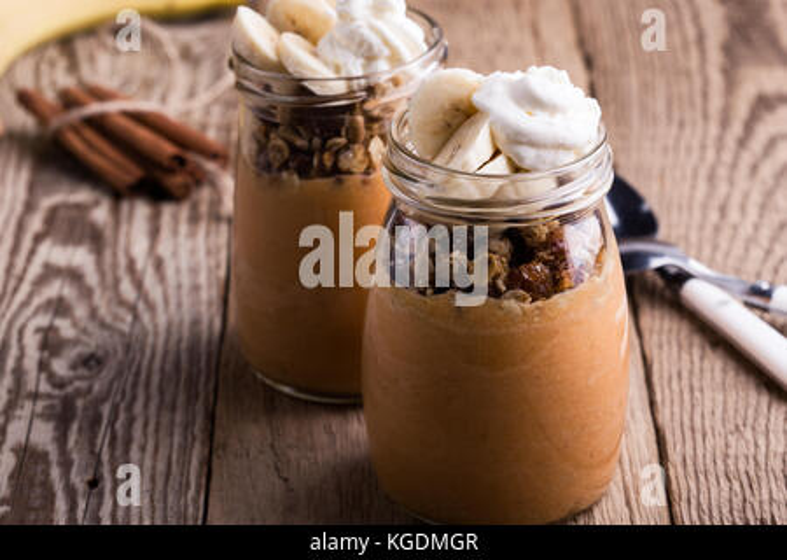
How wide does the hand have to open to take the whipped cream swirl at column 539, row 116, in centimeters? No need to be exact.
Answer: 3
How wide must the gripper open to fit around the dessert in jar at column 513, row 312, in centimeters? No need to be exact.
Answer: 7
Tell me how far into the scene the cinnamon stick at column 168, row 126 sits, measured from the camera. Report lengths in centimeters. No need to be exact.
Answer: 69
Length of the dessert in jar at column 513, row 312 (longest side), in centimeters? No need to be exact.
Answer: 12
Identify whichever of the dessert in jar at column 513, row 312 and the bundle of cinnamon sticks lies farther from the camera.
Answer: bundle of cinnamon sticks
